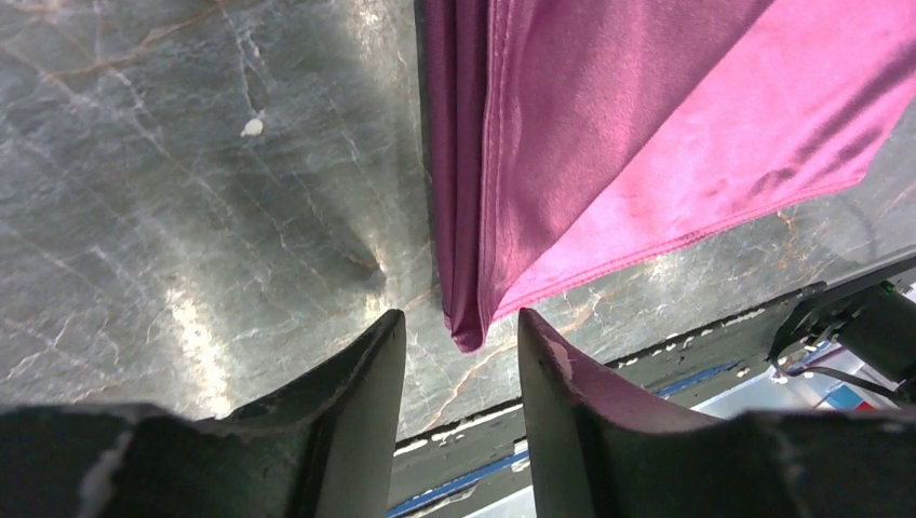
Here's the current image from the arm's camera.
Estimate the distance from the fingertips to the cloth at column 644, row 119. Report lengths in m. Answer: Estimated at 0.088 m.
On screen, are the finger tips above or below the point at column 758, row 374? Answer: In the picture, the finger tips are above the point at column 758, row 374.
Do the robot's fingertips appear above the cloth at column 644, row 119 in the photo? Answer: No.
